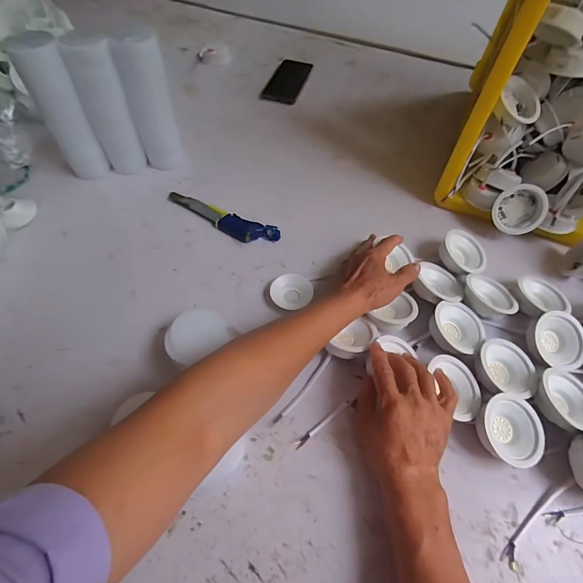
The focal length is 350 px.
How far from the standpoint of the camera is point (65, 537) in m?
0.15

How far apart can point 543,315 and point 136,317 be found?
0.52 m

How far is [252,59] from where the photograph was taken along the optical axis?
0.85m

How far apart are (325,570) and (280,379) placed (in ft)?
0.61

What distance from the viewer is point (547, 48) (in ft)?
1.61

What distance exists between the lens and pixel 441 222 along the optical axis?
567 millimetres

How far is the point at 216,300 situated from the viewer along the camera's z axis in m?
0.47

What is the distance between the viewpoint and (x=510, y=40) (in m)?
0.40

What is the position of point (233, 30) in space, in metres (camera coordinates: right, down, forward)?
(-0.167, -0.749, 0.994)

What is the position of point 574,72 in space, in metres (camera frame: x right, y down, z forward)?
(0.383, -0.297, 0.468)

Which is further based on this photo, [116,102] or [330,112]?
[330,112]

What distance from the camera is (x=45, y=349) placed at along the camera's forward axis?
1.385 ft

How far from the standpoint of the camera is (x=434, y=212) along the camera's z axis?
581mm

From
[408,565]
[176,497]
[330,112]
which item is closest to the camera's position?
[176,497]

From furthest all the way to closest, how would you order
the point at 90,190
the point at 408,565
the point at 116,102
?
the point at 90,190
the point at 116,102
the point at 408,565

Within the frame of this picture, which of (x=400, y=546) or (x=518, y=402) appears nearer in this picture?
(x=400, y=546)

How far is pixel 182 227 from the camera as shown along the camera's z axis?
21.24 inches

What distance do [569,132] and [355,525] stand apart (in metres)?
0.60

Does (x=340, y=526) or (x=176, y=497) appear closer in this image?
(x=176, y=497)

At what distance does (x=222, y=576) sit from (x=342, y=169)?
59.0cm

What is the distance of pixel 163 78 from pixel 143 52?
4.2cm

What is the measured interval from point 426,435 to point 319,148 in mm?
534

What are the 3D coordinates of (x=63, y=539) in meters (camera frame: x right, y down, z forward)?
(-0.100, 0.109, 0.152)
